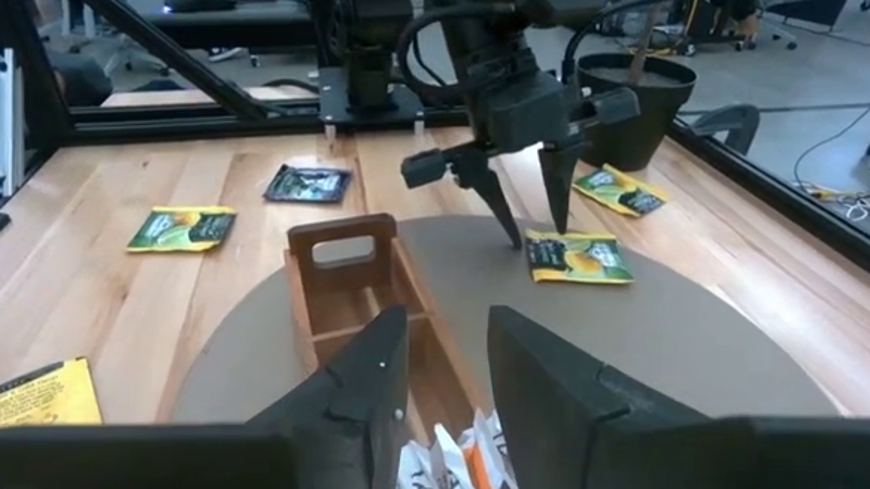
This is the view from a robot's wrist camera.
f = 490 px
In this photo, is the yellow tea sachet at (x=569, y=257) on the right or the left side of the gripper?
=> right
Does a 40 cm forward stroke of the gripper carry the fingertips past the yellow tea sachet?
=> yep
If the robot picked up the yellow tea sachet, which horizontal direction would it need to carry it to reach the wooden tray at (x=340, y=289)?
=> left
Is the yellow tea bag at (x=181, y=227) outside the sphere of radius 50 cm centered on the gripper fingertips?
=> nope
